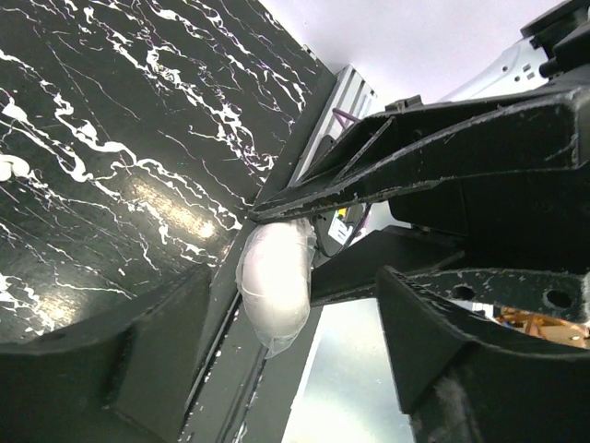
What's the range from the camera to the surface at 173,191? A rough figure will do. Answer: The surface at 173,191 sits 16 inches from the camera.
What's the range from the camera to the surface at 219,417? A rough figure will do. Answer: The surface at 219,417 sits 15 inches from the camera.
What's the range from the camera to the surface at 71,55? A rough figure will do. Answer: The surface at 71,55 sits 15 inches from the camera.
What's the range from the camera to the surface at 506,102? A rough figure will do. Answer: The surface at 506,102 sits 5 inches from the camera.
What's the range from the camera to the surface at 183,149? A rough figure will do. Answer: The surface at 183,149 sits 17 inches from the camera.
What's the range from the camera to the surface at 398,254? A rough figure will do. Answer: The surface at 398,254 sits 7 inches from the camera.
